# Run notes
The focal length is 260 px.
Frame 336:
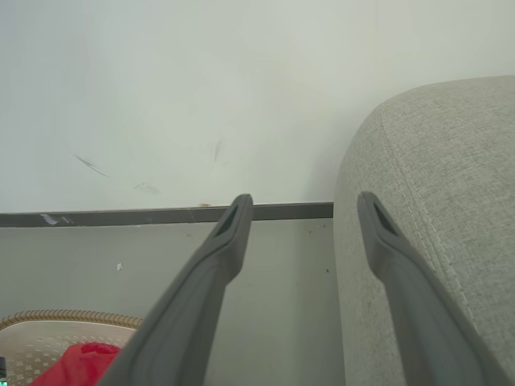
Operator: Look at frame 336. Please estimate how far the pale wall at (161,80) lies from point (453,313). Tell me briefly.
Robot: Going straight from the pale wall at (161,80) to point (453,313) covers 43.6cm.
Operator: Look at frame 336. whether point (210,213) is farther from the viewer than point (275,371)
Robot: yes
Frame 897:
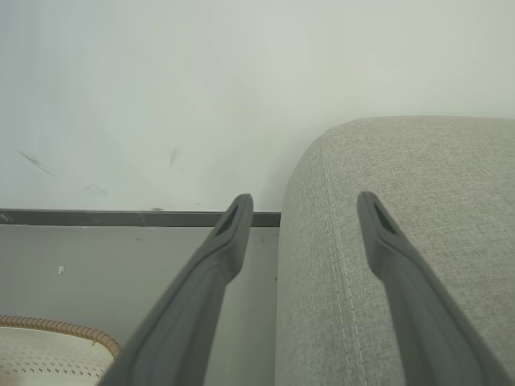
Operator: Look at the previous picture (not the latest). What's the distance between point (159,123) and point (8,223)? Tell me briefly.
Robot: Point (159,123) and point (8,223) are 57.0cm apart.
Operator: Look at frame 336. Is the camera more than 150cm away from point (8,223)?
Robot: no
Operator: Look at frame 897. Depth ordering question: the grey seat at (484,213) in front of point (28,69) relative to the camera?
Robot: yes
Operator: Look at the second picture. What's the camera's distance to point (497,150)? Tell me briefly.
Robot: Point (497,150) lies at roughly 18.9cm from the camera.
